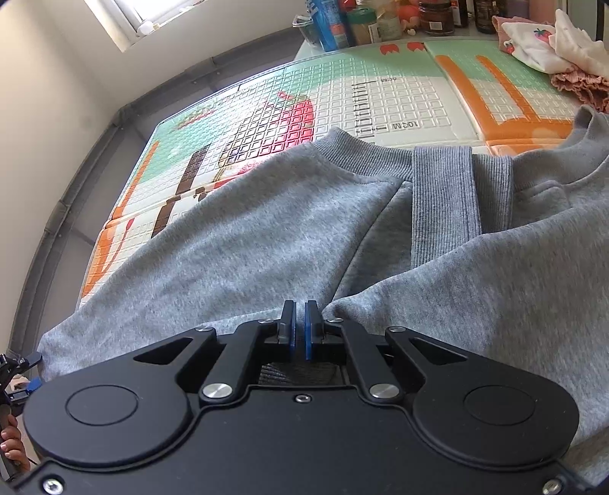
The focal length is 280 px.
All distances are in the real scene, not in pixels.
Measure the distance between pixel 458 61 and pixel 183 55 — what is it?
1.286m

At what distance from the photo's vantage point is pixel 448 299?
12.4 cm

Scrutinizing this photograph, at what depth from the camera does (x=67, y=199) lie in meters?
0.998

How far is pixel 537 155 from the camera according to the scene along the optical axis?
0.162m

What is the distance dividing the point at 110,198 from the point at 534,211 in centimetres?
162.5

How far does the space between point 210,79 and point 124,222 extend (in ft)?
3.553

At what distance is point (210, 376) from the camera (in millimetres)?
60

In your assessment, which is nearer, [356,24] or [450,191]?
[450,191]

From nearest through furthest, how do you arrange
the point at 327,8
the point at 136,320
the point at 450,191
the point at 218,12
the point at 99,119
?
the point at 450,191 → the point at 136,320 → the point at 327,8 → the point at 218,12 → the point at 99,119

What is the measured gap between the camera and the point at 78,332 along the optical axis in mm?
298

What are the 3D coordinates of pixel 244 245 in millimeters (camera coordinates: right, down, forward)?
(-51, 1, 241)

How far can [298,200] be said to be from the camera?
24.5 centimetres

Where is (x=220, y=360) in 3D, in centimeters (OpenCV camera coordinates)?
(-2.2, 3.1, 6.8)

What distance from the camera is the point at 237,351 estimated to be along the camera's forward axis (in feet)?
0.243

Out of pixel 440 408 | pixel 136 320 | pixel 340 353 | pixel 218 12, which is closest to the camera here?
pixel 440 408

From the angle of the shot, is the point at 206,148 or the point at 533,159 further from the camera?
the point at 206,148

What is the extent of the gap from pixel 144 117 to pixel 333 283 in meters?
1.664

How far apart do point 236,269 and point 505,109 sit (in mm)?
338

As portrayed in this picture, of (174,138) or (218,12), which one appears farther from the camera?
(218,12)

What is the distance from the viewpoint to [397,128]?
27.9 centimetres

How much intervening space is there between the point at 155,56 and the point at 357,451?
1612 mm

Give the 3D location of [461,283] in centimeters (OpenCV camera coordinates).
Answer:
(7.6, 1.9, 12.3)

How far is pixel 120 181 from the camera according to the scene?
1313 mm
